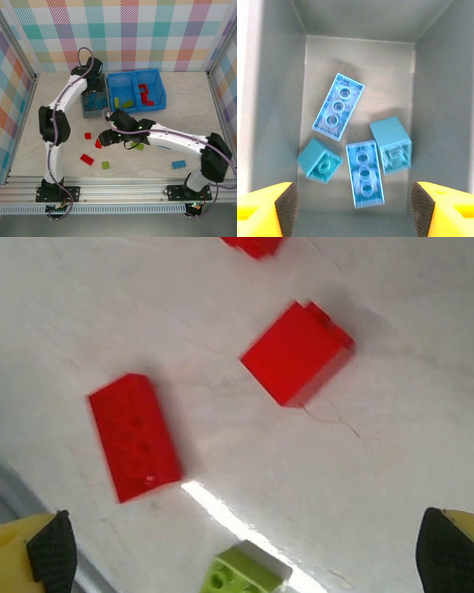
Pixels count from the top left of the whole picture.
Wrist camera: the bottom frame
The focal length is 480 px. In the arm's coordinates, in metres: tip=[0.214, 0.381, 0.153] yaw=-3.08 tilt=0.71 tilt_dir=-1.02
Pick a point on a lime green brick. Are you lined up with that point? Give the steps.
Lime green brick: pixel (241, 590)
Going straight down, the gripper lands at: (362, 473)
Offset right in the image ≈ -0.055 m
Offset up in the image ≈ -0.053 m
Image right, in the arm's axes = (cos(yaw), sin(yaw)) = (cos(-3.08), sin(-3.08)) = (-0.998, -0.062)
Image up, in the arm's axes = (-sin(yaw), cos(yaw)) = (0.062, -0.998)
Move = offset right × image right + offset up × image up = -0.055 × (-0.998, -0.062) + (-0.053) × (0.062, -0.998) = (0.052, 0.056) m
Goal = tip + move = (0.214, 0.381) + (0.052, 0.056) = (0.266, 0.437) m
Length of the move = √(0.052² + 0.056²) = 0.076 m
Lined up (within 0.02 m)? 0.076 ≥ 0.02, so no
